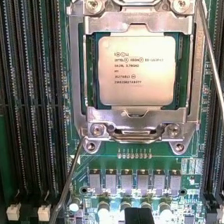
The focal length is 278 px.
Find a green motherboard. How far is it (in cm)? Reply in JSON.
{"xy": [132, 159], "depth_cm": 17.9}
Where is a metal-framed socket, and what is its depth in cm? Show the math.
Pixel: (134, 118)
Endpoints: (71, 75), (215, 67)
Size in the image = √((215 − 71)² + (75 − 67)²) = 144 px
Real size ≈ 8.2 cm
Distance = focal length × real size ÷ size in the image = 278 × 8.2 ÷ 144 = 15.8 cm
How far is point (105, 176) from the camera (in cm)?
17.8
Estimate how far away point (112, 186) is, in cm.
18.0
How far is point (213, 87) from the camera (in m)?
0.162
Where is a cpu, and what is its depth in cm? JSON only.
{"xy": [136, 61], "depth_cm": 15.2}
